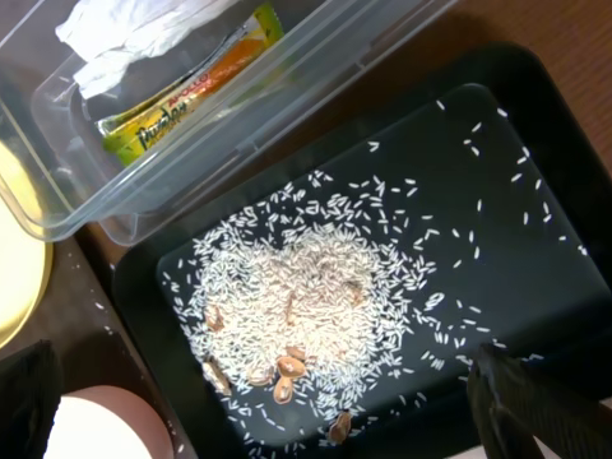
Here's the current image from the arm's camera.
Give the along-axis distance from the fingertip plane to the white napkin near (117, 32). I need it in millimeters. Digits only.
217

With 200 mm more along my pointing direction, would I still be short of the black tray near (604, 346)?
no

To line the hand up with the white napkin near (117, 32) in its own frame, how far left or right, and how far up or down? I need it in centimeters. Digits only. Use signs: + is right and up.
-9.2, 7.6

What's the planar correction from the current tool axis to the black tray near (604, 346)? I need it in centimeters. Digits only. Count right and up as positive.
19.4, -8.6

